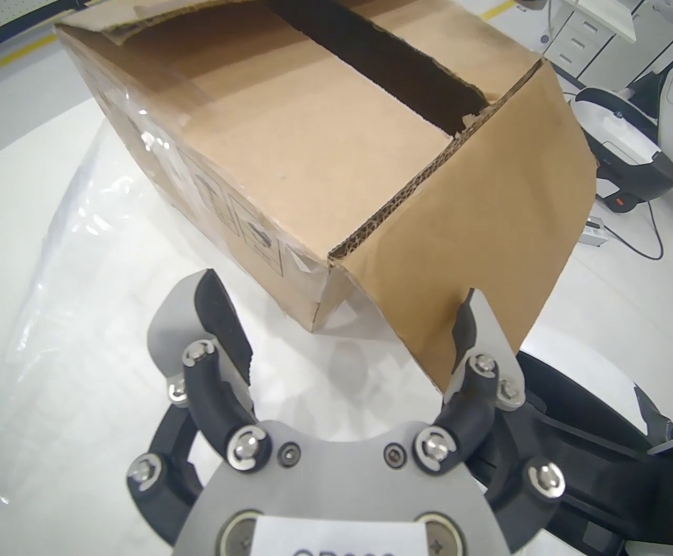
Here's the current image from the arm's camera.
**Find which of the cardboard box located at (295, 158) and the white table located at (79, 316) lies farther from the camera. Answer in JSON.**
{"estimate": "white table"}

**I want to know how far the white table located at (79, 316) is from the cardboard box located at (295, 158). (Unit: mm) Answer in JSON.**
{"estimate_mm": 260}

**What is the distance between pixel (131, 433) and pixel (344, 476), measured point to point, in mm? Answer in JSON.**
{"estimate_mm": 238}

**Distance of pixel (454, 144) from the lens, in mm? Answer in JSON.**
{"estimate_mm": 137}

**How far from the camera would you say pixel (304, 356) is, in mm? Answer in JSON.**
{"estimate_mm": 238}

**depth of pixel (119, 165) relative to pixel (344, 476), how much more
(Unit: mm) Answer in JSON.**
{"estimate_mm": 225}

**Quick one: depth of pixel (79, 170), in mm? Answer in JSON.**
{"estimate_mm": 268}

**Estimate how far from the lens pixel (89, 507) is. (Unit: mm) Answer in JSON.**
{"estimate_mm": 169}

